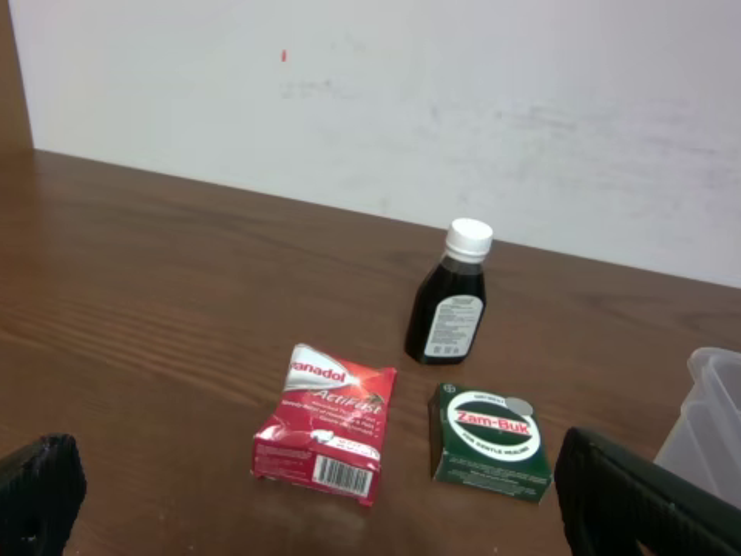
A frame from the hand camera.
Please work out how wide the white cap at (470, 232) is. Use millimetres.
Approximately 28 millimeters
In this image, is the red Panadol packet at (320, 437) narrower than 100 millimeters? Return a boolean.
True
